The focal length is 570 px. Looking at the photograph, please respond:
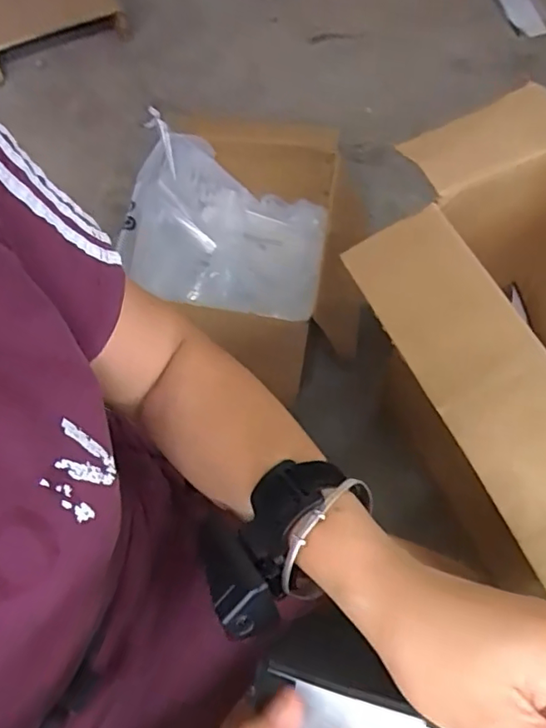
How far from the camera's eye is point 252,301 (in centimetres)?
120.7

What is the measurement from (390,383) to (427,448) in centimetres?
13.8

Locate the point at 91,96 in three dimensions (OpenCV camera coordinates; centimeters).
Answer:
(-53.7, -79.0, 168.9)

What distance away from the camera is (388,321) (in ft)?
2.032

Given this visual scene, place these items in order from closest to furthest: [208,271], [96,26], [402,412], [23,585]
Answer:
[23,585] < [402,412] < [208,271] < [96,26]

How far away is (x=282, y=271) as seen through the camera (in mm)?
1182

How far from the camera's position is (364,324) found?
1.119m

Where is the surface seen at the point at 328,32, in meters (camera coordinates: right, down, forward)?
(0.188, -1.124, 1.942)

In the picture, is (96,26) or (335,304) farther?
(96,26)

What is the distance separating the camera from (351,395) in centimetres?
113.2

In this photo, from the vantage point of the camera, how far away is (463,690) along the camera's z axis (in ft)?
0.769

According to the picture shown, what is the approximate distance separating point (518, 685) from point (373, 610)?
64 mm

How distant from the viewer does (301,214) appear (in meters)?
1.341

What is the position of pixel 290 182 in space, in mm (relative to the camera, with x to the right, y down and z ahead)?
(41, -415, 1303)

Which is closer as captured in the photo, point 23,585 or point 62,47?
point 23,585

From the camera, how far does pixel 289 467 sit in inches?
12.36

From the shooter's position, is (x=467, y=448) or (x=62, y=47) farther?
(x=62, y=47)

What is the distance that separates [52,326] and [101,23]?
1.837 m

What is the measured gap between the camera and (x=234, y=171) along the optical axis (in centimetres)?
132.8

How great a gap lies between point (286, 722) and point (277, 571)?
75 millimetres

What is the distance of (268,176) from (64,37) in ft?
3.296

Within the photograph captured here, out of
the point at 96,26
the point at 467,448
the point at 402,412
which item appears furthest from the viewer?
the point at 96,26
